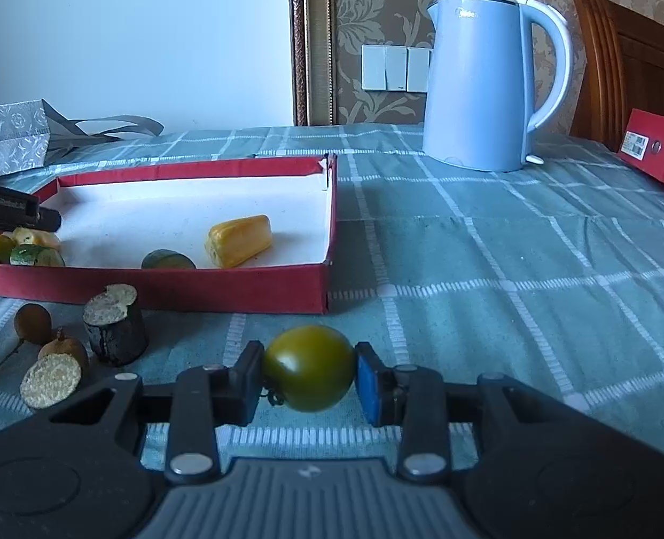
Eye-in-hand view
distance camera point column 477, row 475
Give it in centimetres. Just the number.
5

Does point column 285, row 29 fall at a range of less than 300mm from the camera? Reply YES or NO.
NO

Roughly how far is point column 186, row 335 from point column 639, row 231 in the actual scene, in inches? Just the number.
17

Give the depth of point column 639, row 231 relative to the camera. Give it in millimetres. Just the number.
329

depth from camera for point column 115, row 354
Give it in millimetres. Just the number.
186

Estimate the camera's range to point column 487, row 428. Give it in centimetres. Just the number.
7

